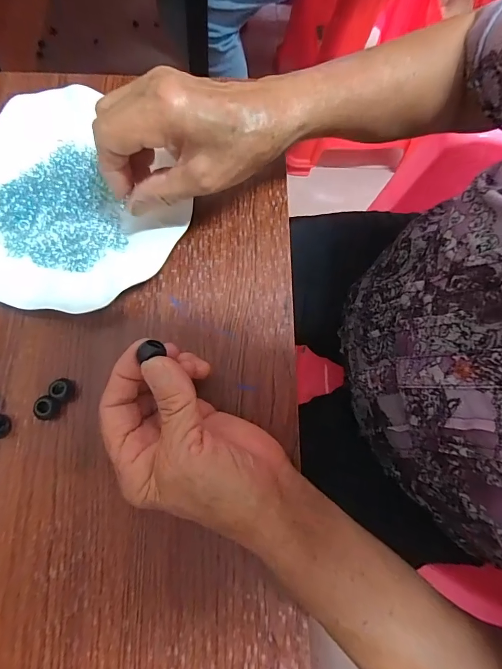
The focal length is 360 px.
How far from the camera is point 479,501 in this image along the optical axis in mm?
234

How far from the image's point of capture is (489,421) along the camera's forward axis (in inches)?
8.60

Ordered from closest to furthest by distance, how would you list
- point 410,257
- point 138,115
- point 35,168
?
1. point 138,115
2. point 35,168
3. point 410,257

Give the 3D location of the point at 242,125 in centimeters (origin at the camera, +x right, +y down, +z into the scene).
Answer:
(-0.6, -11.9, 19.9)

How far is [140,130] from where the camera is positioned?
0.604 ft

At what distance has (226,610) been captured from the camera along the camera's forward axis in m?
0.222

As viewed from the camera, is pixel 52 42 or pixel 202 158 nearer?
pixel 202 158

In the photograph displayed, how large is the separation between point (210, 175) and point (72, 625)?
10.87 inches

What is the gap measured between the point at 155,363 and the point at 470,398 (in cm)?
18.9

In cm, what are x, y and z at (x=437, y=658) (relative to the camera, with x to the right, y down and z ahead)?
(9.7, 17.0, 21.0)

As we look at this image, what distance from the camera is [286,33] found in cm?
95.9

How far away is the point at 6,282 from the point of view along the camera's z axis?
239mm

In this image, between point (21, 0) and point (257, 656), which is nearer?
point (257, 656)

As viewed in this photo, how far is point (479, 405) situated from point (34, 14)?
4.523 ft

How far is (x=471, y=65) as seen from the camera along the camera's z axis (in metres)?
0.254

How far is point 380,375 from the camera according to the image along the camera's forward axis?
317 millimetres

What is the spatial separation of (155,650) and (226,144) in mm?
293

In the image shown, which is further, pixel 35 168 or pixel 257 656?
pixel 35 168

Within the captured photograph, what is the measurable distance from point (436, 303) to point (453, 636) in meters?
0.193

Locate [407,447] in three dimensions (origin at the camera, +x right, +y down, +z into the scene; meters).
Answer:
(0.122, 0.088, 0.303)

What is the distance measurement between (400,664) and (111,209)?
334 millimetres

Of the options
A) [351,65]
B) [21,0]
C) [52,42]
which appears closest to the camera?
[351,65]

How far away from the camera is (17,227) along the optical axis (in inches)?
10.04
